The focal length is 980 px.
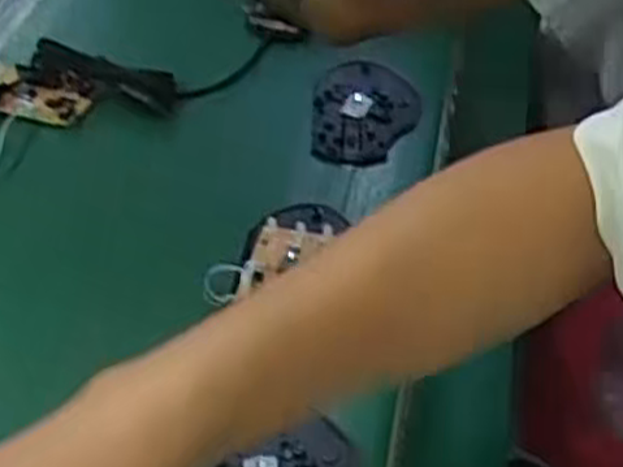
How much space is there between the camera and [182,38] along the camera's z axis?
89.0 cm

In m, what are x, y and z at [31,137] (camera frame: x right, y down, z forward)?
(-0.200, -0.069, 0.721)

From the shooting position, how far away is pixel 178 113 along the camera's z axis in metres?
0.75

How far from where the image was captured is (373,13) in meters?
0.58

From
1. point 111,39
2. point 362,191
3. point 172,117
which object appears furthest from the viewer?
point 111,39

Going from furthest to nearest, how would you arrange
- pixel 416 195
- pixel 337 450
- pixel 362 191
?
pixel 362 191 > pixel 337 450 > pixel 416 195

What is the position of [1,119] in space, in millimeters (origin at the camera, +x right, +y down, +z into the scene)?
(-222, -82, 724)

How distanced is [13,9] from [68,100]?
15.9cm

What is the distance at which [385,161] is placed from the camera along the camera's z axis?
2.174 ft

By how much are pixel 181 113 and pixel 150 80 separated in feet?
0.11

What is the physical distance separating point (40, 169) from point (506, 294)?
0.43 metres

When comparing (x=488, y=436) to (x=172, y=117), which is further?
(x=172, y=117)

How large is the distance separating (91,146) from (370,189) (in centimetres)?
22.0

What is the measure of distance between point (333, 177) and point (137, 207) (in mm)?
174

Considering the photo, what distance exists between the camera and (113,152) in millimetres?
745

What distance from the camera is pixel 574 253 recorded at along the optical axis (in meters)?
0.39

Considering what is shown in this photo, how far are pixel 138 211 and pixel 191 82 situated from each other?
223 mm

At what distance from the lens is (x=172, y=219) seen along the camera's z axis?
765 millimetres

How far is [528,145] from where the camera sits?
40.6cm

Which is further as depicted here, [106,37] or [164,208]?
[106,37]

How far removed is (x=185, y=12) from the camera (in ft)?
2.82

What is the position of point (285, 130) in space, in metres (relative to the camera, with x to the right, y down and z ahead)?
(-0.020, -0.080, 0.775)

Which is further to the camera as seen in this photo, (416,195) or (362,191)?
(362,191)
